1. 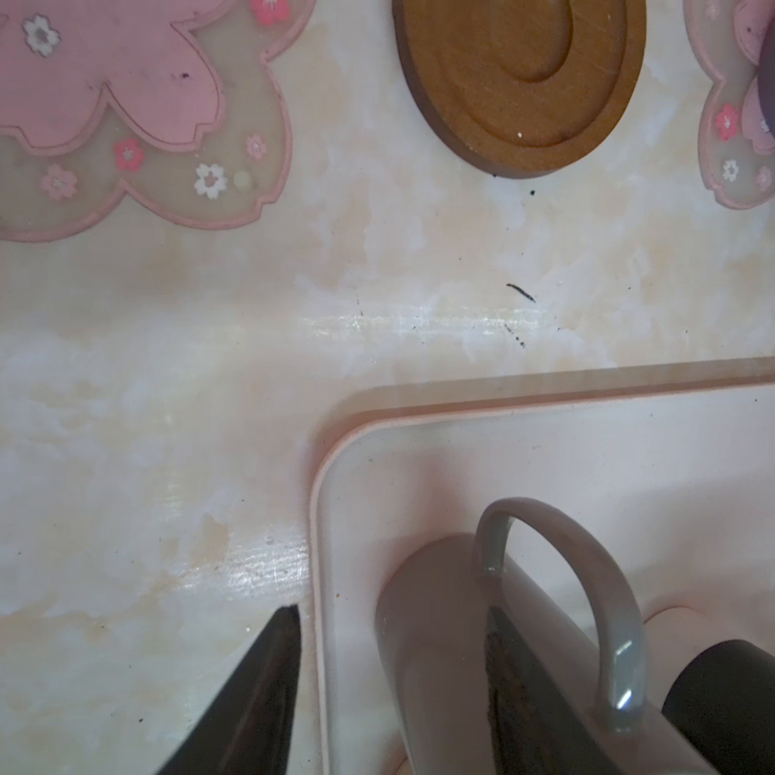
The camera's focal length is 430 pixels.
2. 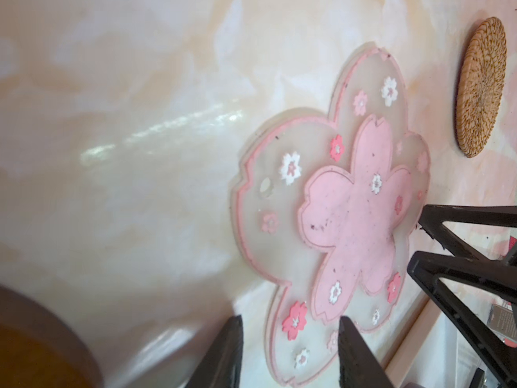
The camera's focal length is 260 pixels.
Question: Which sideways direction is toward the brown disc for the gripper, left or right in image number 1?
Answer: Right

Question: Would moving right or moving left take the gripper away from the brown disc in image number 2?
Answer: Left

